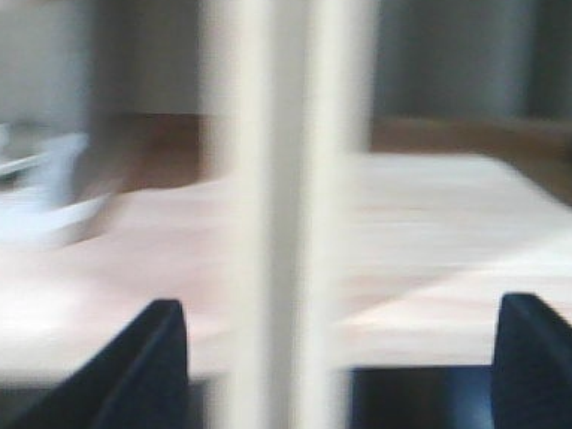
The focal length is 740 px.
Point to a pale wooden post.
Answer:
(287, 59)

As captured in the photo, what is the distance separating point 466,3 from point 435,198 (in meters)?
0.298

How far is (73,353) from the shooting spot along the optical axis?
0.272 m

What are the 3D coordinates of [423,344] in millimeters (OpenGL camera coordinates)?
(51, -48, -272)

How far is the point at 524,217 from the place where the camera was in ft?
1.191

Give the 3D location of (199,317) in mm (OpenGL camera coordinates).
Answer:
(-32, -38, -280)

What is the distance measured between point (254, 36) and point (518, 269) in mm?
177

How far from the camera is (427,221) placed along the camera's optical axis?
0.359 metres

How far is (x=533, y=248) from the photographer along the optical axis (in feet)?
1.083

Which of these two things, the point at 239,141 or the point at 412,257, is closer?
the point at 239,141

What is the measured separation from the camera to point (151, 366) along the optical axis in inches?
4.14

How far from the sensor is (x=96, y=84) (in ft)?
1.387

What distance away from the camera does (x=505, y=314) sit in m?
0.118

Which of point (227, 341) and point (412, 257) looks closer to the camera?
point (227, 341)

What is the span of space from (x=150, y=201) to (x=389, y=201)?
12.5 centimetres

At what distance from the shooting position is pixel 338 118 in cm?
20.5

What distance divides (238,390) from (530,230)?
0.526 feet

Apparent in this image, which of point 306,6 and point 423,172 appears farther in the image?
point 423,172
